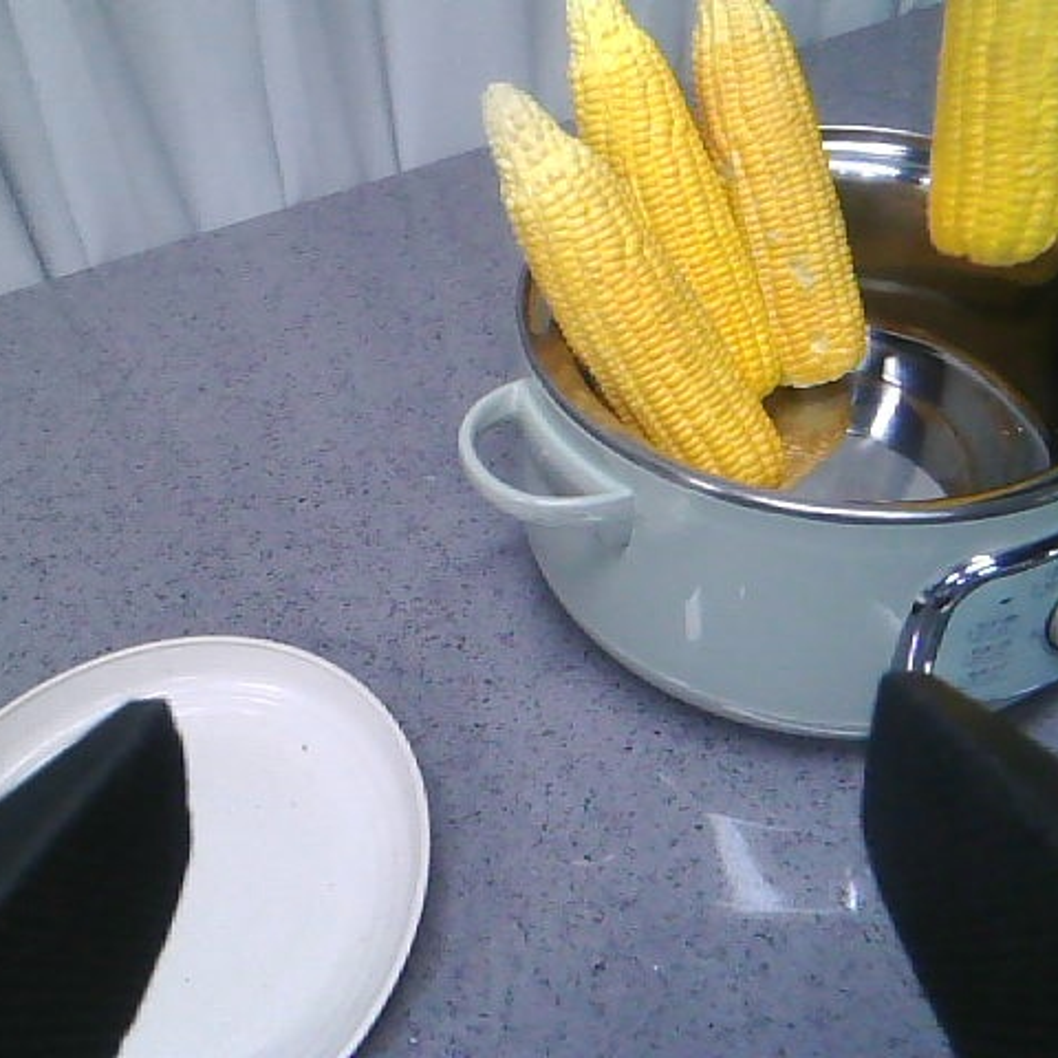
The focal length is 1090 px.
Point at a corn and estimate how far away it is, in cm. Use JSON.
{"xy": [629, 314], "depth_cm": 38.3}
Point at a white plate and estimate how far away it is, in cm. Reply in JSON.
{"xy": [296, 920], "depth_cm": 37.6}
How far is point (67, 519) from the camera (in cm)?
53.6
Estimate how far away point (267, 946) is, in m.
0.37
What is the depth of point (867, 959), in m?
0.36
